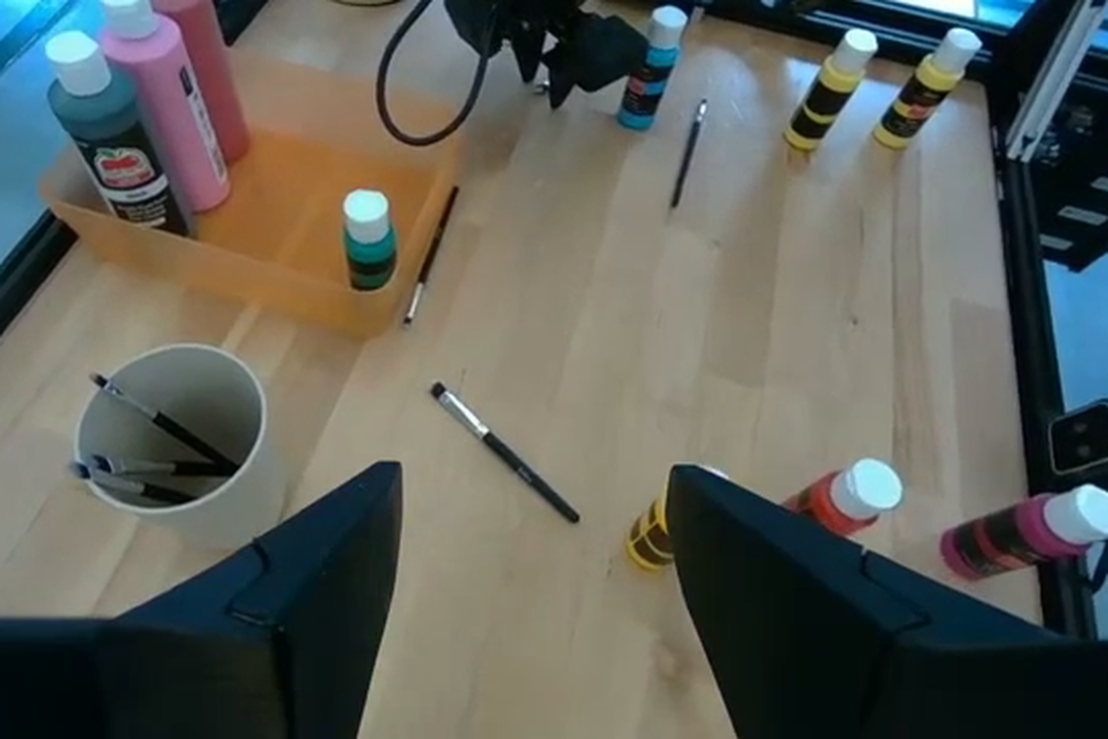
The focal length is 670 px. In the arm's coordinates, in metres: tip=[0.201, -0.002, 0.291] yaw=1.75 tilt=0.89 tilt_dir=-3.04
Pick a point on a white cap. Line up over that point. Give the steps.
White cap: at (76, 58)
Going straight down, the gripper lands at: (439, 688)
Offset right in the picture ≈ -0.216 m
Offset up in the picture ≈ 0.297 m
Picture right, in the arm's axes = (cos(yaw), sin(yaw)) = (cos(1.75), sin(1.75)) = (-0.178, 0.984)
Picture up, in the arm's axes = (-sin(yaw), cos(yaw)) = (-0.984, -0.178)
Move = offset right * picture right + offset up * picture up = -0.216 * (-0.178, 0.984) + 0.297 * (-0.984, -0.178) = (-0.254, -0.265) m
Goal = tip + move = (0.201, -0.002) + (-0.254, -0.265) = (-0.053, -0.267) m
Length of the move = sqrt((-0.254)^2 + (-0.265)^2) = 0.367 m
Lined up before the move (within 0.02 m)? 0.367 >= 0.02, so no
